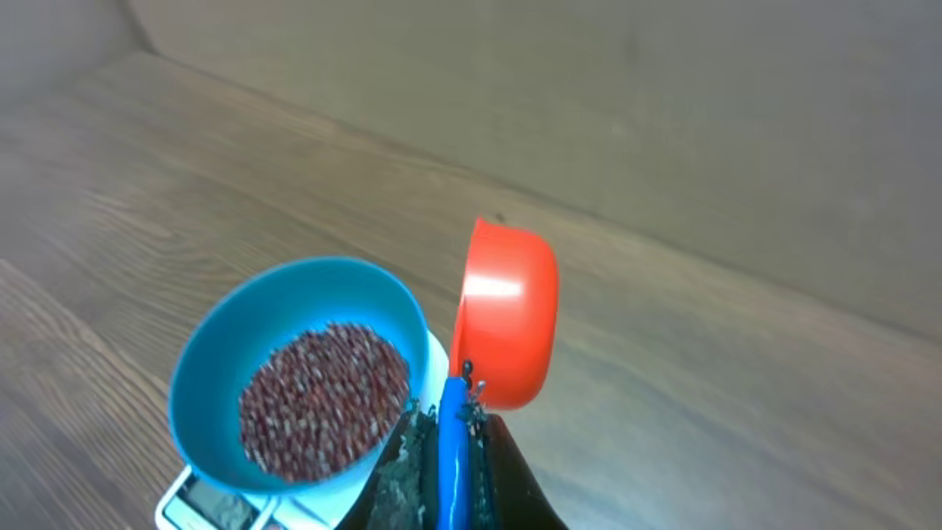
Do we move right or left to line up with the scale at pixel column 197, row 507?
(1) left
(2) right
(1) left

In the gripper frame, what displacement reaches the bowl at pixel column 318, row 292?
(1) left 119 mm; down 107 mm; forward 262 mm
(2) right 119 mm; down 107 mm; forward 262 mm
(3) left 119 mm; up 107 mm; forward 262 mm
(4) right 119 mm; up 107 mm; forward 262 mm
(1) left 119 mm; down 107 mm; forward 262 mm

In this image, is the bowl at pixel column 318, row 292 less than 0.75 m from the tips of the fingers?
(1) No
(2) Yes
(2) Yes

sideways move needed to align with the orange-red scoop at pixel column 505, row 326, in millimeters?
Right 11 mm.

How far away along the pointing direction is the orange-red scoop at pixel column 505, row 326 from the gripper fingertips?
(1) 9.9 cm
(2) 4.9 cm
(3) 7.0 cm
(2) 4.9 cm

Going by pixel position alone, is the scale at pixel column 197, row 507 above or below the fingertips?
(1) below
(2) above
(1) below

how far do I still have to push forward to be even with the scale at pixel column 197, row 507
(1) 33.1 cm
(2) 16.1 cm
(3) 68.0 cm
(2) 16.1 cm

